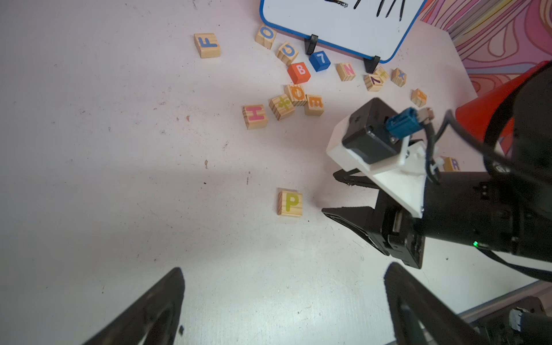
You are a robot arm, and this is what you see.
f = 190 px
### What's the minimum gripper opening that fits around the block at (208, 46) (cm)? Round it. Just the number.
3

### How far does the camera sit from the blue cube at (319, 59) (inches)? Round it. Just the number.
14

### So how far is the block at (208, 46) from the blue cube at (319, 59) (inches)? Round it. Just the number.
8

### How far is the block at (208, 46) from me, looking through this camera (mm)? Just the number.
280

